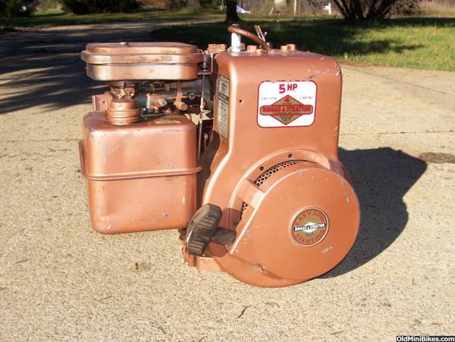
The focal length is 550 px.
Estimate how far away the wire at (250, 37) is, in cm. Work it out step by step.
Endpoints: (228, 26), (271, 49)
Actual size ≈ 6.1 cm
Size in the image = √((271 − 228)² + (49 − 26)²) = 49 px
Distance = focal length × actual size ÷ size in the image = 550 × 6.1 ÷ 49 = 68.5 cm
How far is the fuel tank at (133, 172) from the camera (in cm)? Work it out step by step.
Endpoints: (102, 112), (102, 233)
Actual size ≈ 15.5 cm
Size in the image = 233 − 112 = 121 px
Distance = focal length × actual size ÷ size in the image = 550 × 15.5 ÷ 121 = 70.5 cm
